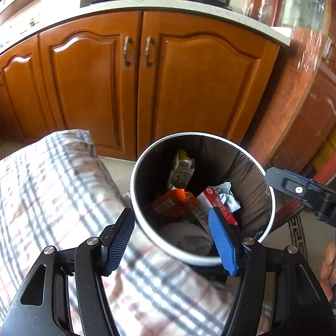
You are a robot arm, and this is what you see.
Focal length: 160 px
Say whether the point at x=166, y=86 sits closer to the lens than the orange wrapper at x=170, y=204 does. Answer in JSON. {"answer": false}
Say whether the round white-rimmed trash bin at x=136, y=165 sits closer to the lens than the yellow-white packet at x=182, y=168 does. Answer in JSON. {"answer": true}
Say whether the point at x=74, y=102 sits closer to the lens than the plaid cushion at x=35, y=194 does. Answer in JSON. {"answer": false}
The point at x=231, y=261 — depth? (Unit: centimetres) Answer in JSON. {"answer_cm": 6.7}
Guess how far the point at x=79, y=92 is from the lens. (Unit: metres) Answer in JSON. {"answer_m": 0.529}
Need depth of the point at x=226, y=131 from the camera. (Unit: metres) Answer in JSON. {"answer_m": 0.611}
